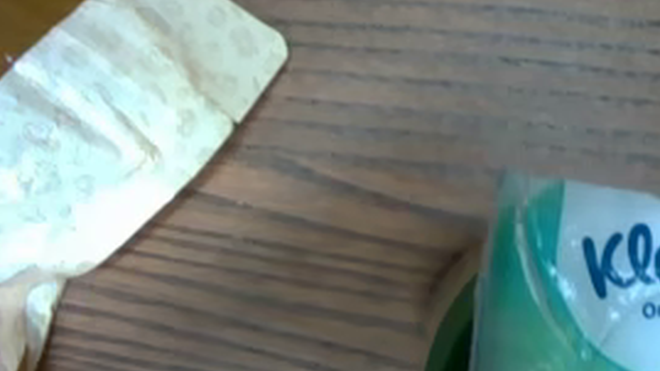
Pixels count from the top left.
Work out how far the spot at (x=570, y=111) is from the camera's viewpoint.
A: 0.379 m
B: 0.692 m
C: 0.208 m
C
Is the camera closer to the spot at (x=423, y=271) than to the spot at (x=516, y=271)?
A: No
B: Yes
A
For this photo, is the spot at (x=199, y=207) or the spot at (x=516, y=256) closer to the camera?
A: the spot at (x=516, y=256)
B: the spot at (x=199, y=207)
A
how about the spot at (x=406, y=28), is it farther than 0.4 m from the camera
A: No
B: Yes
A
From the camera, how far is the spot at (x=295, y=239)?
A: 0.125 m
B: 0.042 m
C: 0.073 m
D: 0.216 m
D
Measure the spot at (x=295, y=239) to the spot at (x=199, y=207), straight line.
0.026 m
